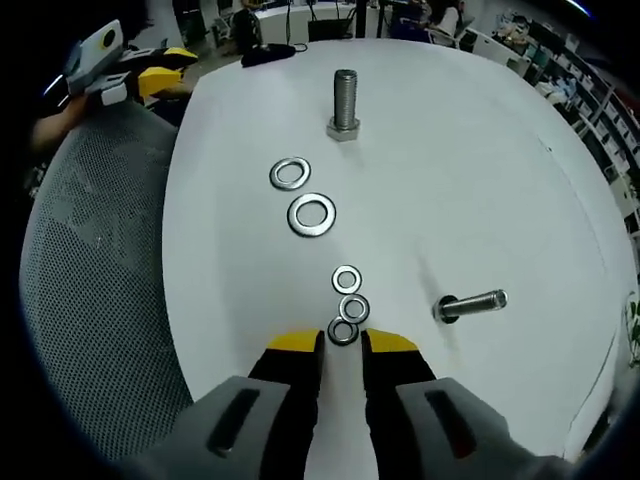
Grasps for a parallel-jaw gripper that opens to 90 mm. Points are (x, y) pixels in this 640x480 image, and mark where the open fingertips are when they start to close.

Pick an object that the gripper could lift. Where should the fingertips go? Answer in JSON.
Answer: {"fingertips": [[427, 286], [498, 322]]}

